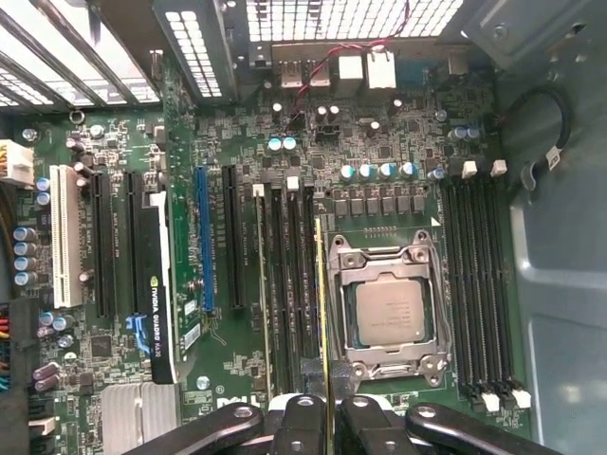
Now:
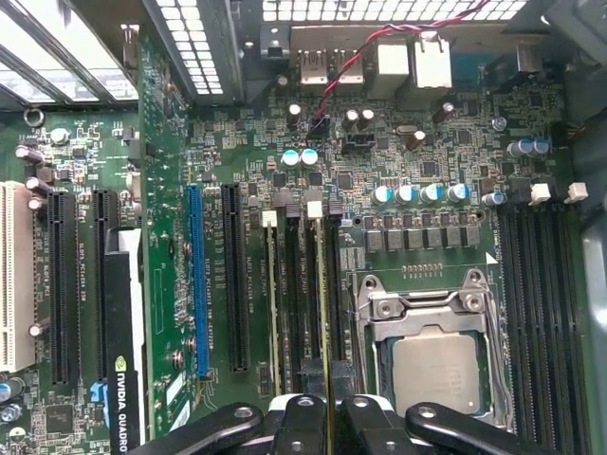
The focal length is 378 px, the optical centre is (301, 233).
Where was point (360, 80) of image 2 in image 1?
[327, 83]
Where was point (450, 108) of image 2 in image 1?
[400, 104]
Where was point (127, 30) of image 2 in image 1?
[154, 54]
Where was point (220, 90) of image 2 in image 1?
[219, 93]
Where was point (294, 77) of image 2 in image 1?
[276, 82]
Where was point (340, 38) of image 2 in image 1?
[310, 52]
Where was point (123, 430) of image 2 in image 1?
[157, 326]
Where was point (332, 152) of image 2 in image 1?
[308, 139]
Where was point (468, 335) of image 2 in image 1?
[415, 280]
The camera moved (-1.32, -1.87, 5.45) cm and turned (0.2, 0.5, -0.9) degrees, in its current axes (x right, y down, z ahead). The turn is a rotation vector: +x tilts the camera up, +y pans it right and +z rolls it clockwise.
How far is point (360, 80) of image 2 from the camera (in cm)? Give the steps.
Match in image 1: (327, 83)
Lens distortion: small
With the camera's turn undone = (327, 83) rotated by (-0.2, -0.5, 0.9) degrees = (326, 85)
Parallax in x = 326 - 360 = -34 px
Pixels from centre = 326 - 301 = 25 px
Depth = (focal length * move right - pixels from centre * move ahead) / parallax = (378 * (-1.32) - 25 * 5.45) / (-34) = (-498.96 - 136.25) / (-34) = -635.21 / (-34) = 18.7 cm
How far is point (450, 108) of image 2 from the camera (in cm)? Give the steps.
Match in image 1: (400, 104)
Lens distortion: small
With the camera's turn undone = (400, 104) rotated by (-0.2, -0.5, 0.9) degrees = (398, 107)
Parallax in x = 398 - 450 = -52 px
Pixels from centre = 398 - 301 = 97 px
Depth = (focal length * move right - pixels from centre * move ahead) / parallax = (378 * (-1.32) - 97 * 5.45) / (-52) = (-498.96 - 528.65) / (-52) = -1027.61 / (-52) = 19.8 cm
